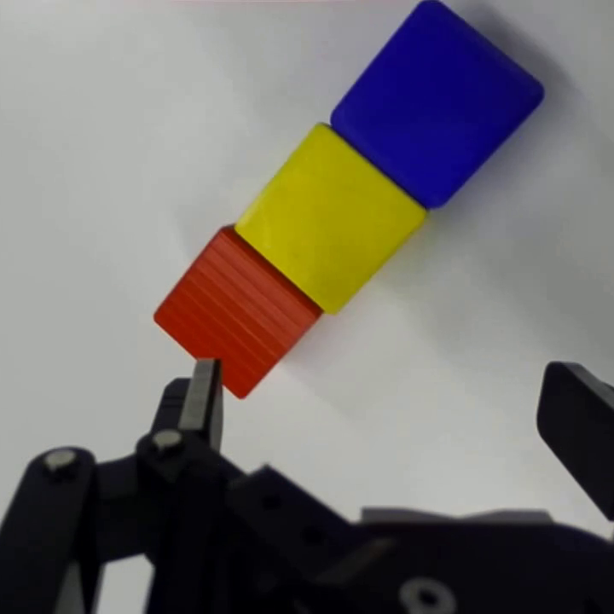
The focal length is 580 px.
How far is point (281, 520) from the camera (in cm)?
8.7
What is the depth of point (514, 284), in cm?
23.7
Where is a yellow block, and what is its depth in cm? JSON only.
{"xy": [328, 220], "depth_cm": 20.3}
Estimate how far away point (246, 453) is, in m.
0.29
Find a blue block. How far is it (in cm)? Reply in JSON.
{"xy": [442, 96], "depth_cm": 18.4}
